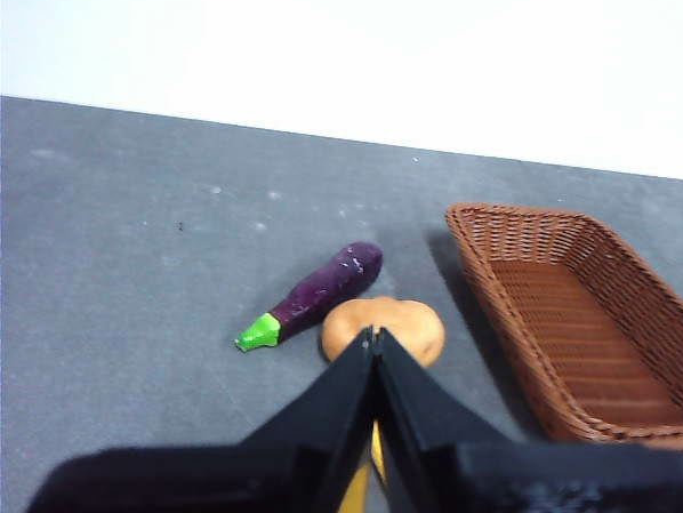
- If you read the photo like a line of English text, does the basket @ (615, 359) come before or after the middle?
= after
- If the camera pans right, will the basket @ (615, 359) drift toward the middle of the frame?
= yes
